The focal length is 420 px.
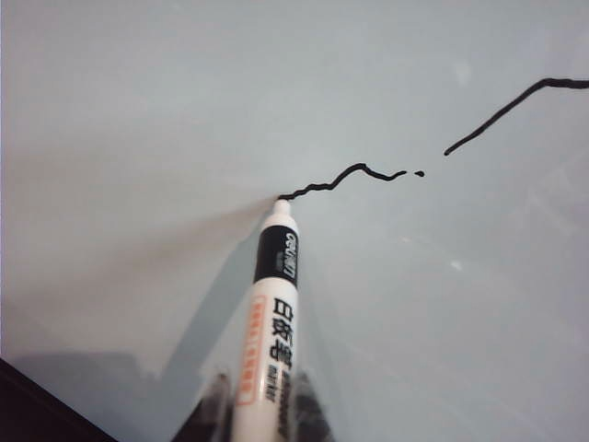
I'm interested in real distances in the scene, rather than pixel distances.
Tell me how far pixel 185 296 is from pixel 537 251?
0.168 m

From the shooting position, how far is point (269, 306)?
0.107m

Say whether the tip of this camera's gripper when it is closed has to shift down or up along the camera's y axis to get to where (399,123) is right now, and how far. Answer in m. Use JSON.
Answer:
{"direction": "up", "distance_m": 0.075}

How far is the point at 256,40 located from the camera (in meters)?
0.172

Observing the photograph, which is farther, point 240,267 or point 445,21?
point 240,267

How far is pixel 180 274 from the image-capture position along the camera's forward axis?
0.722 ft

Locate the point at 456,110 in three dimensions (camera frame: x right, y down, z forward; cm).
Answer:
(5.9, -4.1, 15.9)

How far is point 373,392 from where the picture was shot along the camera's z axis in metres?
0.208

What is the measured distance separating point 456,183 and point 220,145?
103 mm

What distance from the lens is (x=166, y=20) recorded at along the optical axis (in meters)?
0.181

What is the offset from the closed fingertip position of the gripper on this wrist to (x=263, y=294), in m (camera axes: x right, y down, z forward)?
(-0.001, -0.017, 0.016)

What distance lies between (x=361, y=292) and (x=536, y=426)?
0.326ft

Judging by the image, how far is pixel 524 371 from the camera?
0.600 ft

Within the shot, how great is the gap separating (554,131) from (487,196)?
0.106 ft

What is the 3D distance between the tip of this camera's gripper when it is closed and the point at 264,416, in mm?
14

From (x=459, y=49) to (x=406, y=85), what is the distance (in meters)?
0.022

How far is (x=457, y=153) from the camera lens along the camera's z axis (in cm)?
16.4

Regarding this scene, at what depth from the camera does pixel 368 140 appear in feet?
0.562

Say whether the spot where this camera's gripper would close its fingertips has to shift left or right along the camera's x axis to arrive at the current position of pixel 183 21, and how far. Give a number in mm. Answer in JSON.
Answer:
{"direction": "left", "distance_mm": 41}

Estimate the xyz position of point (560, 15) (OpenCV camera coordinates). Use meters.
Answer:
(0.090, -0.070, 0.144)

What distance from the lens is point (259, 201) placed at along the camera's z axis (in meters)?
0.194

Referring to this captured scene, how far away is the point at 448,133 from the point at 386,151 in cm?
2.4

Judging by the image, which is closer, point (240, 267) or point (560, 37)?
point (560, 37)

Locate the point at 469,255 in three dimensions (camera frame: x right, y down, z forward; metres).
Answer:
(0.071, 0.015, 0.174)
